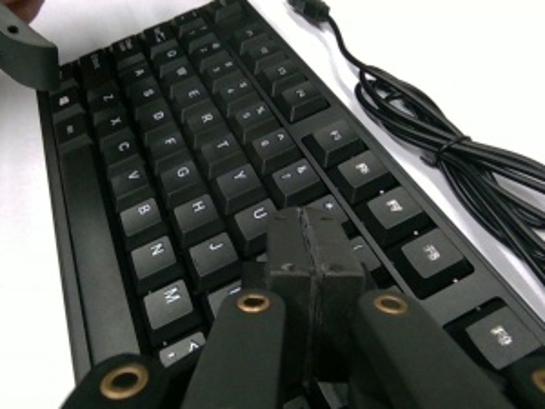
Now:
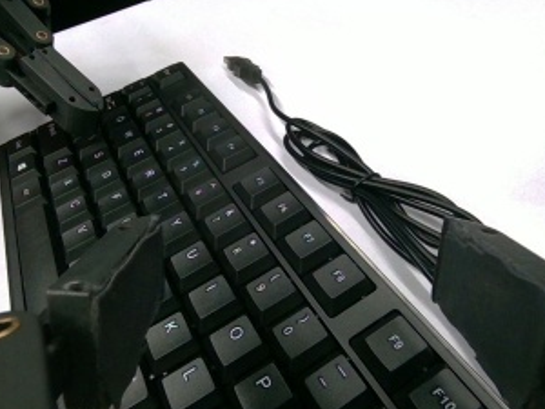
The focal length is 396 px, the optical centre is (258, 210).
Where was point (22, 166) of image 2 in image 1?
[64, 100]
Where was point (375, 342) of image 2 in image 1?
[476, 334]
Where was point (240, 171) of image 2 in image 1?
[311, 123]
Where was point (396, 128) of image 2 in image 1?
[486, 84]
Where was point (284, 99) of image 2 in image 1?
[353, 42]
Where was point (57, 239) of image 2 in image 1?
[105, 182]
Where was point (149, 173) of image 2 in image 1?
[207, 117]
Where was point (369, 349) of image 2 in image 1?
[470, 340]
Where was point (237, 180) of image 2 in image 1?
[308, 133]
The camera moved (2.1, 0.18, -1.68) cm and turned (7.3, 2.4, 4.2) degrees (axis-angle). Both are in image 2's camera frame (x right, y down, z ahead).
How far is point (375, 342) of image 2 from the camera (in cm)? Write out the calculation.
Same point in image 1: (476, 334)
Lens distortion: small
With the camera's turn undone = (476, 334) rotated by (-7.3, -2.4, -4.2) degrees = (475, 372)
Shift in x = 475 - 375 = 100 px
Pixels from centre = 475 - 258 = 217 px
Depth = (focal length * move right - pixels from centre * move ahead) / shift = (396 * 2.1 - 217 * (-1.68)) / 100 = (831.6 - (-364.56)) / 100 = 1196.16 / 100 = 12.0 cm
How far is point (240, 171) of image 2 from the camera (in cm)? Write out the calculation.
Same point in image 1: (311, 123)
Lens distortion: small
With the camera's turn undone = (311, 123) rotated by (-7.3, -2.4, -4.2) degrees = (289, 172)
Shift in x = 289 - 240 = 49 px
Pixels from centre = 289 - 258 = 31 px
Depth = (focal length * move right - pixels from centre * move ahead) / shift = (396 * 2.1 - 31 * (-1.68)) / 49 = (831.6 - (-52.08)) / 49 = 883.68 / 49 = 18.0 cm
